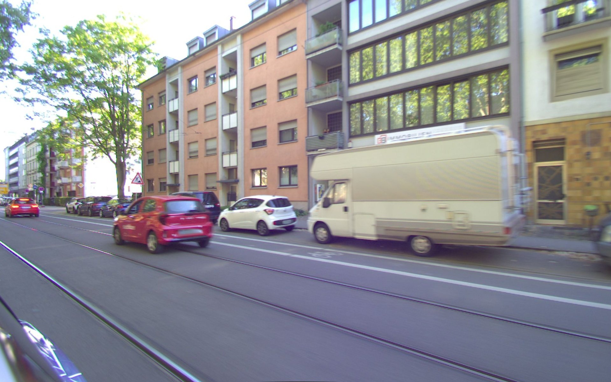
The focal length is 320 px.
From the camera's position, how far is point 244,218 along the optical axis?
12.6 m

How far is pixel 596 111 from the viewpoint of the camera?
11146 mm

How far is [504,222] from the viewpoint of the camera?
21.6ft

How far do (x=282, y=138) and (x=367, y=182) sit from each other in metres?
13.6

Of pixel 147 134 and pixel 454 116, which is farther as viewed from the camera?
pixel 147 134

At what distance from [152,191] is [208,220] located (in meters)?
28.6

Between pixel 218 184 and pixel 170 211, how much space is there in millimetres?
17341

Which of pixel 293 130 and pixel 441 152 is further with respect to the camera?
pixel 293 130

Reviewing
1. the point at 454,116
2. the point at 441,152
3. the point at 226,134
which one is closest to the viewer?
the point at 441,152

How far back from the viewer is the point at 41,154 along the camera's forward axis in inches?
2591

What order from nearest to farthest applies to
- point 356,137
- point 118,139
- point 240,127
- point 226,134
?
point 356,137 < point 240,127 < point 226,134 < point 118,139

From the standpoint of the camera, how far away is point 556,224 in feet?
40.2

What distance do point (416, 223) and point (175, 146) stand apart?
93.7 ft

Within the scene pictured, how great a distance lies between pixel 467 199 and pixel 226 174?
68.3 ft

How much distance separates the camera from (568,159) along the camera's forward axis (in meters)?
12.0

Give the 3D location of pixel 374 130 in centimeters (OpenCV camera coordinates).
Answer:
(392, -306, 1687)

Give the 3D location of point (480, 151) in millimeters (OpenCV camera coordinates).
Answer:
(3849, -804, 6820)

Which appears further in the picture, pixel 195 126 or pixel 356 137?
pixel 195 126

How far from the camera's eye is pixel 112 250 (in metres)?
8.93

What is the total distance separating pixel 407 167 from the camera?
7.92m

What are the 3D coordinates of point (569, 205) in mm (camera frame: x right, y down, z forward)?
(10153, 566, 11994)

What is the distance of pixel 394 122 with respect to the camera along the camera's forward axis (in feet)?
53.6

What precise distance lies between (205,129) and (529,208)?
81.1 ft
